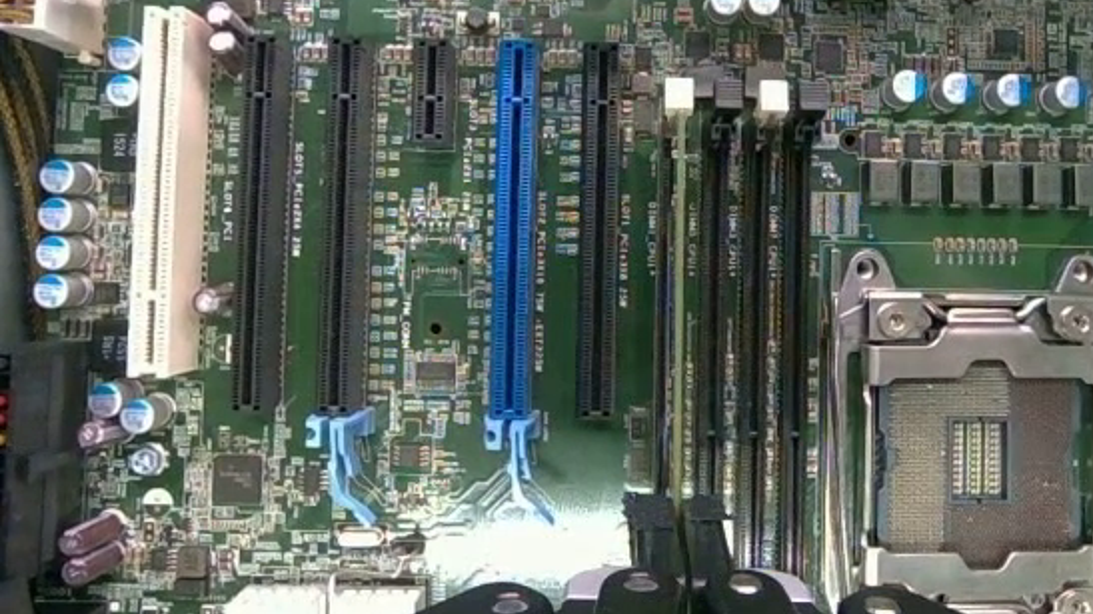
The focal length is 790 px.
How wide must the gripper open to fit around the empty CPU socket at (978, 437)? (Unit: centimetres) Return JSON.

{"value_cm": 4.6}

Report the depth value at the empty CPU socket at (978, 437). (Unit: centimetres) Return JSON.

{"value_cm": 19.5}

